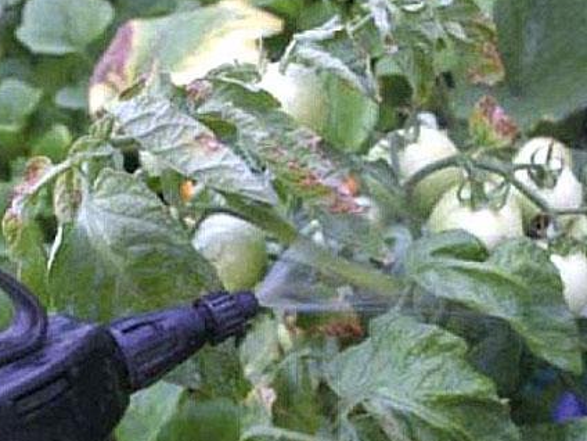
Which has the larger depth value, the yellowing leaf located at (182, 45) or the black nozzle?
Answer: the yellowing leaf
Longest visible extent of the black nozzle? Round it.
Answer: approx. 5cm
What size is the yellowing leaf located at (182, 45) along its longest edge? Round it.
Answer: approx. 9cm
